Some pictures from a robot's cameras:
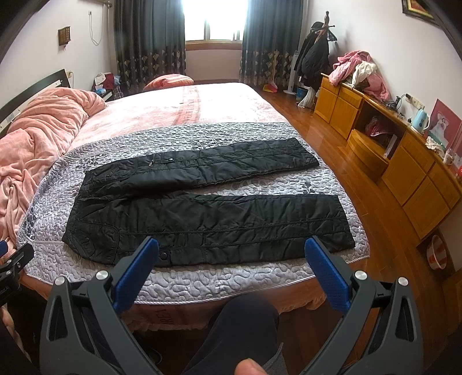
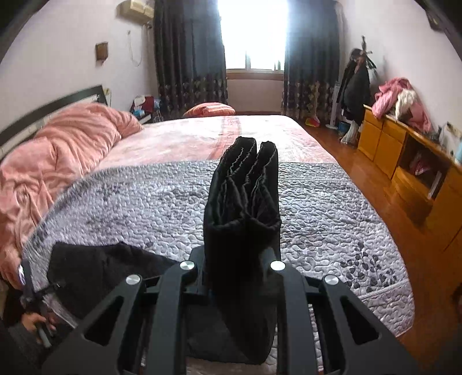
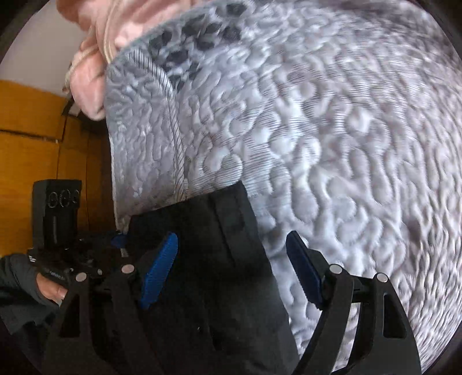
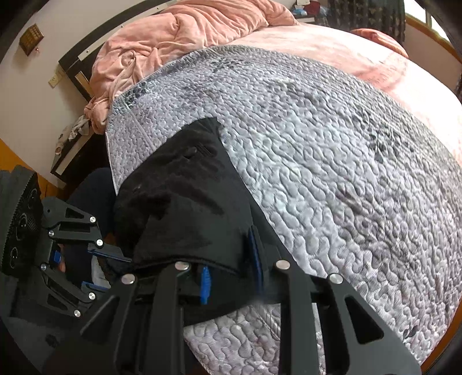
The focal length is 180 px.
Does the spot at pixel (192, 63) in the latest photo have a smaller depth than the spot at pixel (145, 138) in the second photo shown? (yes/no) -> yes
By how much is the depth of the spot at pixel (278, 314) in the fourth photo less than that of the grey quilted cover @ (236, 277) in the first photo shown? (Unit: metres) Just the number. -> 0.218
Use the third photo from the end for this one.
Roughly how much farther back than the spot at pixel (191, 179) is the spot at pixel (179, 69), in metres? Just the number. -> 1.854
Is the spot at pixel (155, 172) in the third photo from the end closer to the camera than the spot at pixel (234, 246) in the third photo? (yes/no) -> no
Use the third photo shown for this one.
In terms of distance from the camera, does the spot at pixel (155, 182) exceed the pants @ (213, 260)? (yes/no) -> yes
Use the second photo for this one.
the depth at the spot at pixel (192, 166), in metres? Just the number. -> 0.802
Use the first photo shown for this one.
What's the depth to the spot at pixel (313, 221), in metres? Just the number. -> 0.526
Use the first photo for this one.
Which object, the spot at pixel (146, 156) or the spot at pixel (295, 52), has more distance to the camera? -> spot at pixel (295, 52)
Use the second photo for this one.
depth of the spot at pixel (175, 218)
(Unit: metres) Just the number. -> 0.541
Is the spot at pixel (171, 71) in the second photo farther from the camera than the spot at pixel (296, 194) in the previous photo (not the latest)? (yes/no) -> yes
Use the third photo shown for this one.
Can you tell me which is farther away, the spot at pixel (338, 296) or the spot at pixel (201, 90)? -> spot at pixel (201, 90)
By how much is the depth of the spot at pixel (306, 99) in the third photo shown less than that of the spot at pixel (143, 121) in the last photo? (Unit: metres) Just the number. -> 0.422
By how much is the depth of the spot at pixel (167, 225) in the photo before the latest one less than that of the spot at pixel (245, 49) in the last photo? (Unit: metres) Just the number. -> 0.476
